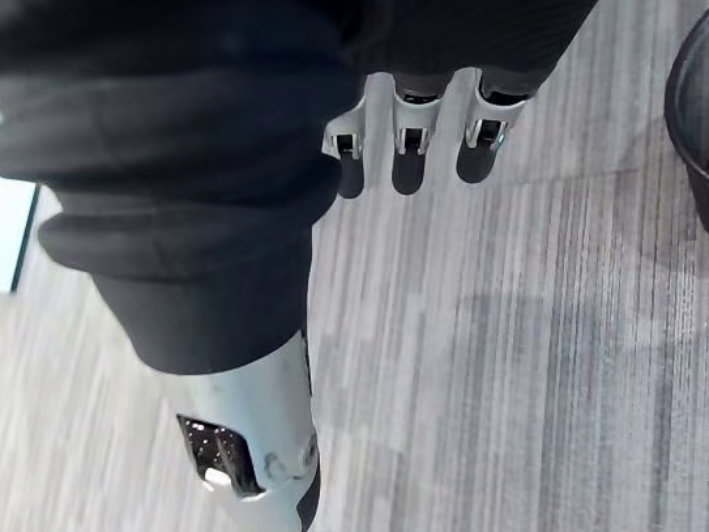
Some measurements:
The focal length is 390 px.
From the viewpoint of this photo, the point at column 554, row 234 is 56.0 cm away.
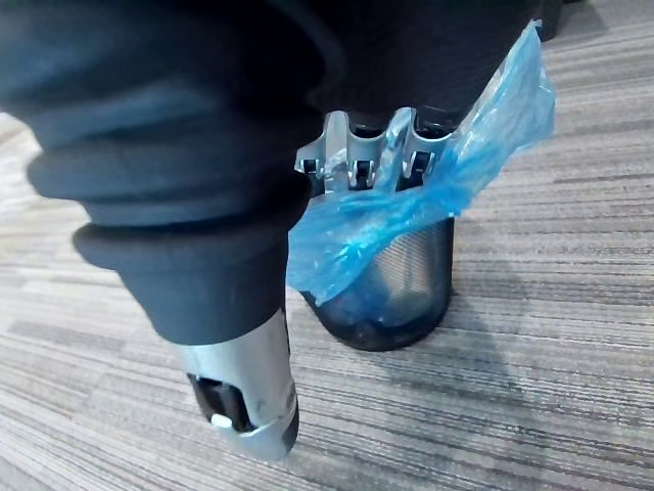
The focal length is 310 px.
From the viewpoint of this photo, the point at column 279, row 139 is 6.2 cm away.
